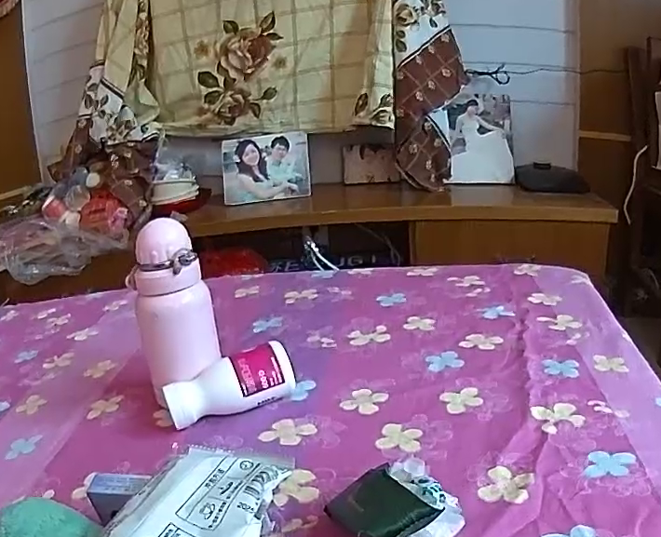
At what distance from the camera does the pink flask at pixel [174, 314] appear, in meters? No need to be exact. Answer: 0.47
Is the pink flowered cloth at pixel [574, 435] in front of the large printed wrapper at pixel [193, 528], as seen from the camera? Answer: Nope.
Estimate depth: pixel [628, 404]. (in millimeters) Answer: 436
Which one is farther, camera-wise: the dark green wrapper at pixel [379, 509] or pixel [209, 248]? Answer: pixel [209, 248]
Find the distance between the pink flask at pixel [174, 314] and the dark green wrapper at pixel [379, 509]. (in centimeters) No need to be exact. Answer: 26
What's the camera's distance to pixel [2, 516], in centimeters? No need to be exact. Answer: 27
